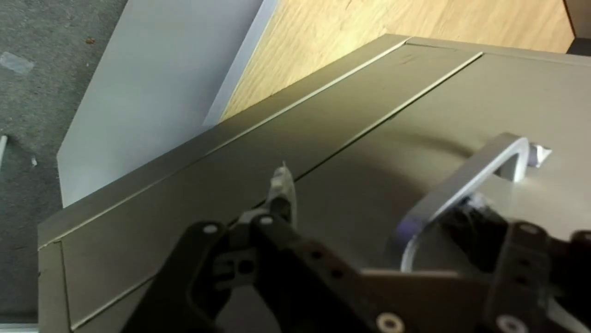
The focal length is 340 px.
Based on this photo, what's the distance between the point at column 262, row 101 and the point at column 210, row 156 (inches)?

The Euclidean distance from the point at column 262, row 101 to the point at column 210, row 156 measures 3.7 in.

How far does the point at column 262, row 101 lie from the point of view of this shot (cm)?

The depth of the point at column 262, row 101 is 34.8 cm.

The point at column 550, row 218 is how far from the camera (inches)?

The depth of the point at column 550, row 218 is 6.3 in.

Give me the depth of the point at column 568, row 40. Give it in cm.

Relative to the camera, the point at column 568, row 40 sits at a depth of 71.0 cm.

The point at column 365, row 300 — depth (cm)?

The point at column 365, row 300 has a depth from the camera of 7.4 cm.

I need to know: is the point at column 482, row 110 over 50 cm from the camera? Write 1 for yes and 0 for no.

0

